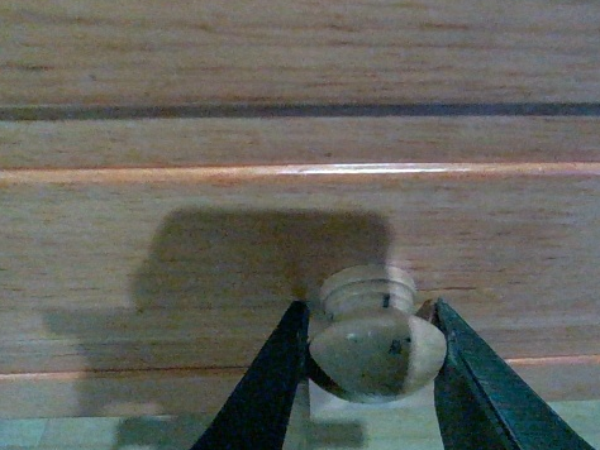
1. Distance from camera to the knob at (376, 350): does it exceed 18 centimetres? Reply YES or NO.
NO
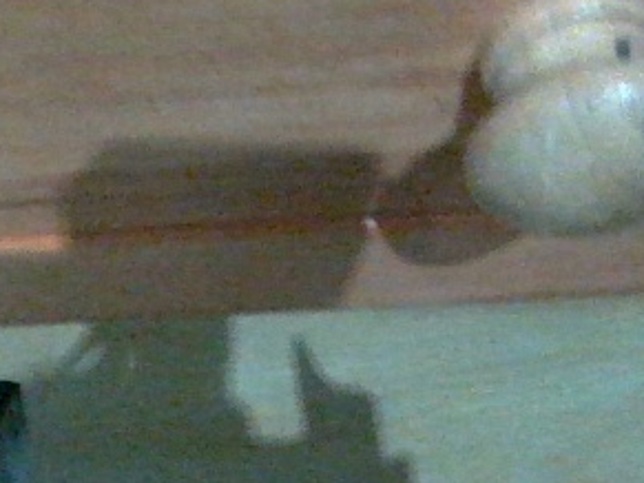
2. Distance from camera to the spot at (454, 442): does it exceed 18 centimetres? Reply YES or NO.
YES
